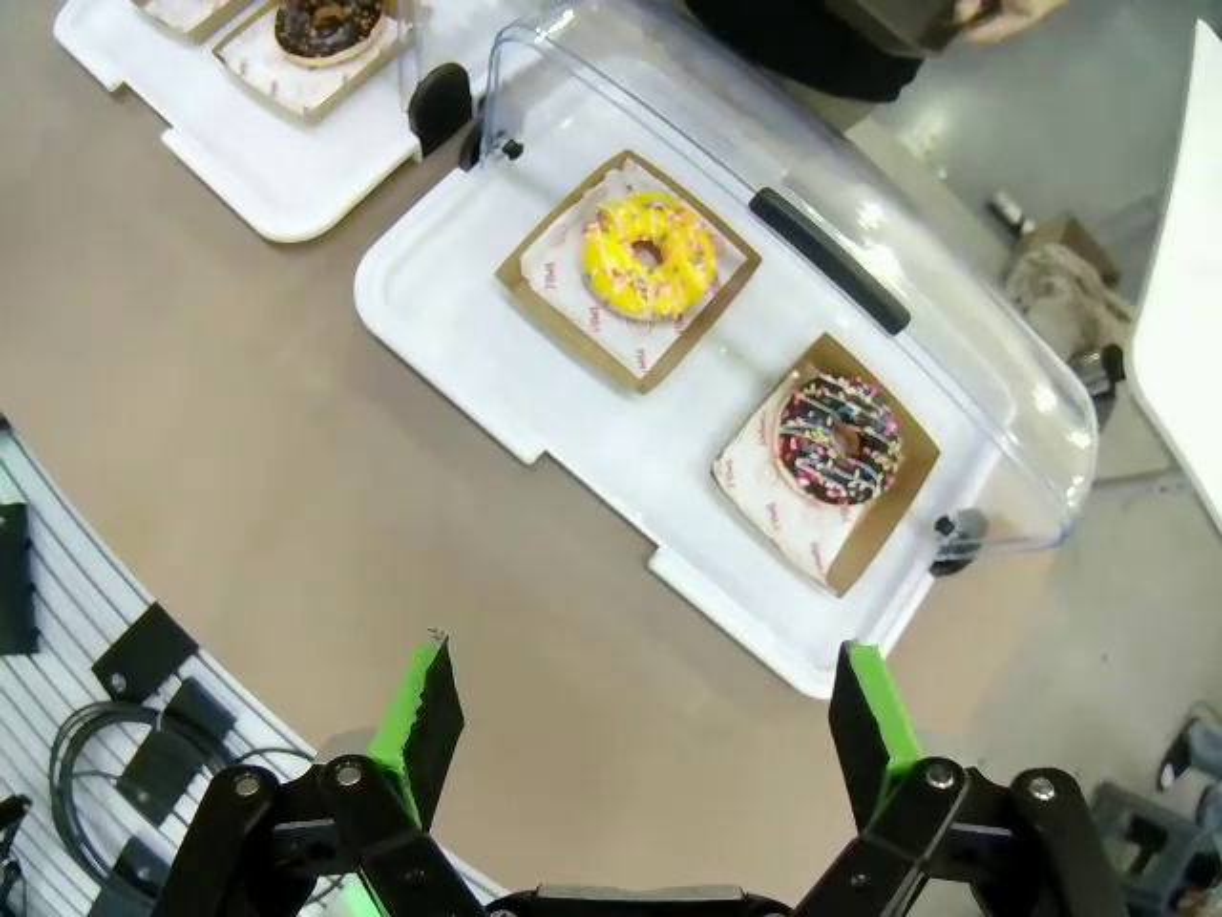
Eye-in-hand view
After turning the image a quarter turn clockwise, would the chocolate donut at (837, 430) sit above or below the yellow donut at (652, 228)? -> Below.
Which way, rightward or leftward in the camera's view, must the yellow donut at (652, 228) be slid to knock into the chocolate donut at (837, 430)? -> Rightward.
Which of the yellow donut at (652, 228) or the chocolate donut at (837, 430) survives longer if the picture is cropped downward from its top? -> The chocolate donut.
